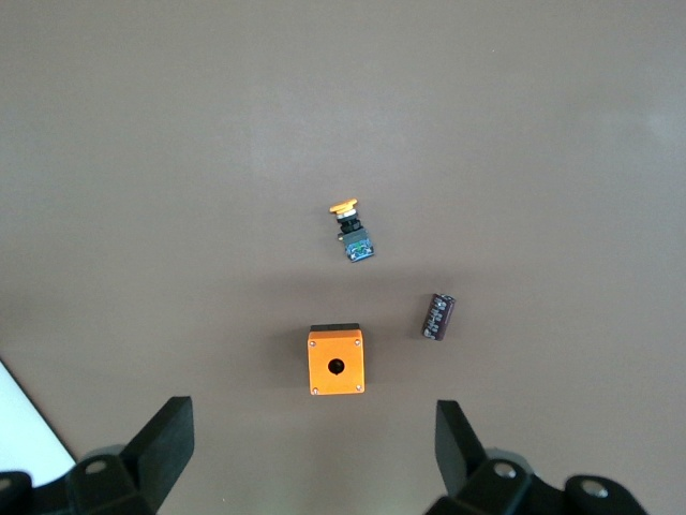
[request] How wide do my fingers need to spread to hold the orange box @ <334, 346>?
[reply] Approximately 70 mm.
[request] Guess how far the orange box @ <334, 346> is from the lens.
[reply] Approximately 541 mm.
